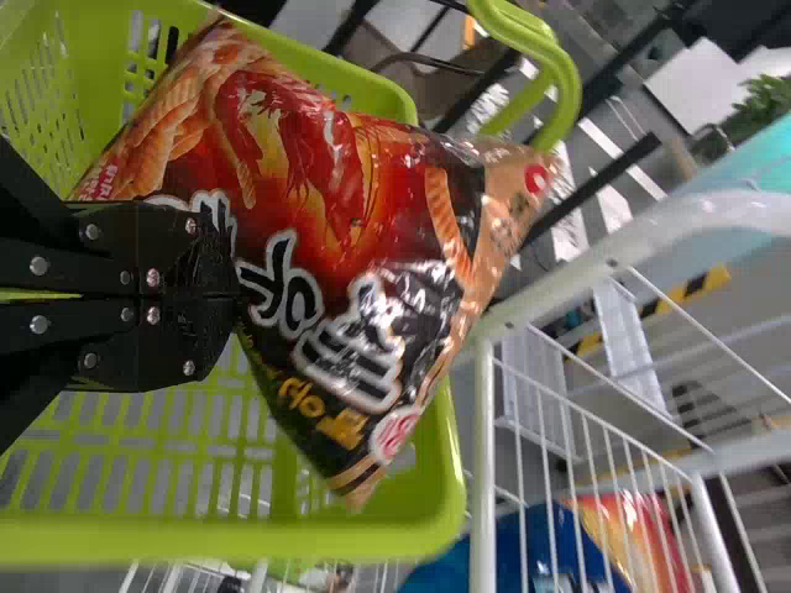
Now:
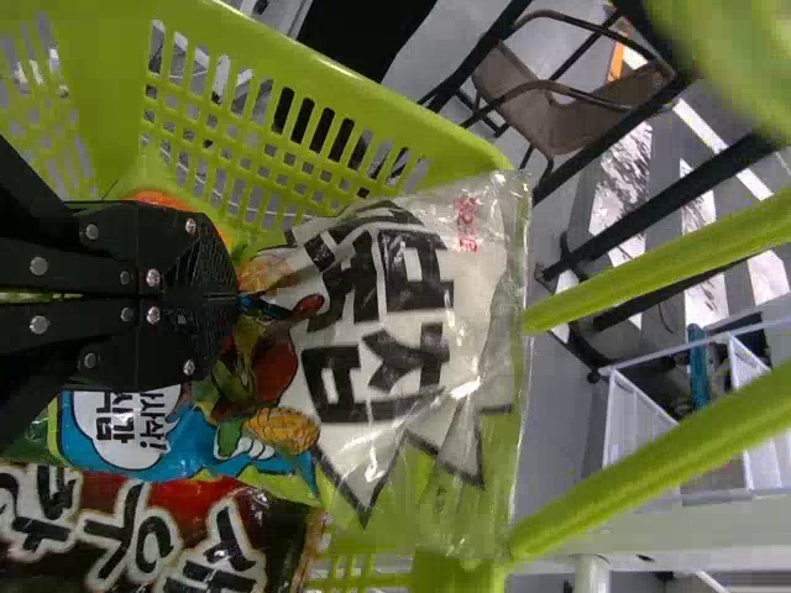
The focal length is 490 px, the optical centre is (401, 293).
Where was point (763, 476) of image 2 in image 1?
[622, 365]
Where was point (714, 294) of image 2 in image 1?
[577, 234]
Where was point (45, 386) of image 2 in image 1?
on the gripper
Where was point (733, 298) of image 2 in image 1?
[591, 235]
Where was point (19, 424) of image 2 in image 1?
on the gripper
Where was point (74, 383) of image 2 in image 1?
on the gripper
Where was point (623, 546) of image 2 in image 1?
[498, 321]
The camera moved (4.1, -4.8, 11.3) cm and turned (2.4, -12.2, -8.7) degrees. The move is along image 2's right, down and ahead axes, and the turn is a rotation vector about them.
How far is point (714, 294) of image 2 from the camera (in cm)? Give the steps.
Match in image 1: (577, 234)
Lens distortion: small
Without the rotation = (577, 234) rotated by (-2.4, 12.2, 8.7) degrees = (712, 288)
Shift in y = 288 − 294 = -6 px, too small to triangulate
Depth by eye ≈ 280.3 cm
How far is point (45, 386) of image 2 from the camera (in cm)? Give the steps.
Match in image 1: it moves with the camera, so can't triangulate
Depth by eye ≈ 10.5 cm
